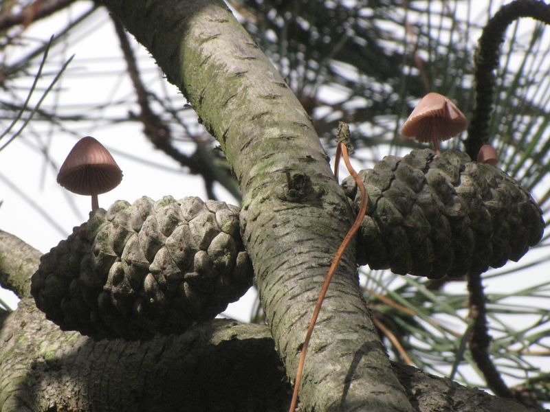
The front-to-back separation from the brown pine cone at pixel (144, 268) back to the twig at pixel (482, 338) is 14 cm.
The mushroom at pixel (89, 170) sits 45 cm from the camera.
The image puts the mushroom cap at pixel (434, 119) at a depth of 43 cm.
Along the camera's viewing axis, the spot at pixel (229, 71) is 39 cm out.
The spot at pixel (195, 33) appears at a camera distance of 41 cm.
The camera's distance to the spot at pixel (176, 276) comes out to 37 cm.
